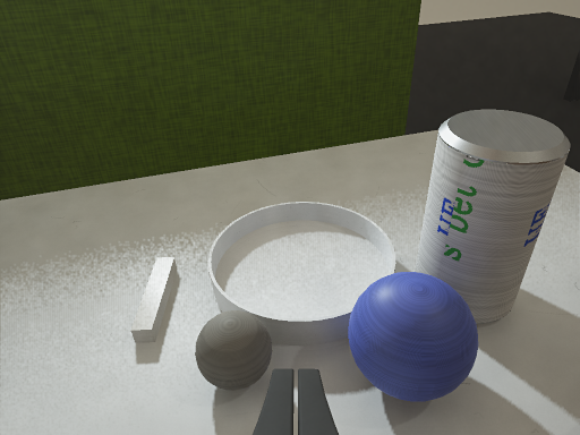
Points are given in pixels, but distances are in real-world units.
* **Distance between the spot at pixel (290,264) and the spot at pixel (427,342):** 143 mm
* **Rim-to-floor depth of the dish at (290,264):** 17 mm
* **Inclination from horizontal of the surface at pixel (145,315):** 0°
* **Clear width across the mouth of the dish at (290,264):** 129 mm
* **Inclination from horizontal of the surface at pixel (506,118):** 0°
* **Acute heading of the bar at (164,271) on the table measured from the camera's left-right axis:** 89°
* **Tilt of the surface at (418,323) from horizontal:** 34°
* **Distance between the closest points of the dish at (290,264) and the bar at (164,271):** 30 mm
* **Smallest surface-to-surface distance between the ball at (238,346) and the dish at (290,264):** 5 mm
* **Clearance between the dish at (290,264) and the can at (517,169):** 14 mm
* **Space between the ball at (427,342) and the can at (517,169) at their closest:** 18 mm
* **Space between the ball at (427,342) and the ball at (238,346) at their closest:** 43 mm
